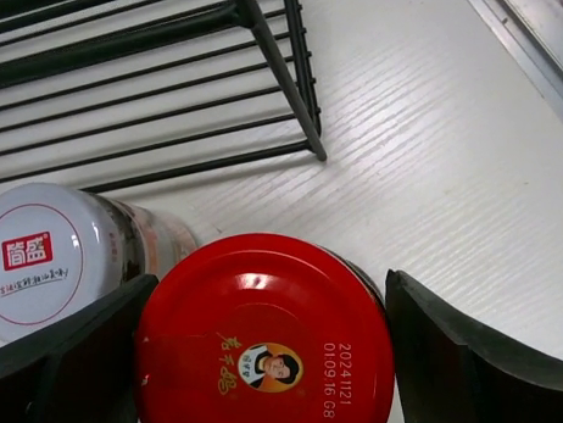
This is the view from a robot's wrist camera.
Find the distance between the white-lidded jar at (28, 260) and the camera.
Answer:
7 inches.
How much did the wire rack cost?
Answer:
Can't tell from the photo.
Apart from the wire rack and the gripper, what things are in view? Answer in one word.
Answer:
Jars
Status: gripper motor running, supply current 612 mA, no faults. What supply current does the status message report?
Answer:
The reported supply current is 612 mA.
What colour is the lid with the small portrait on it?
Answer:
The lid with the portrait is red.
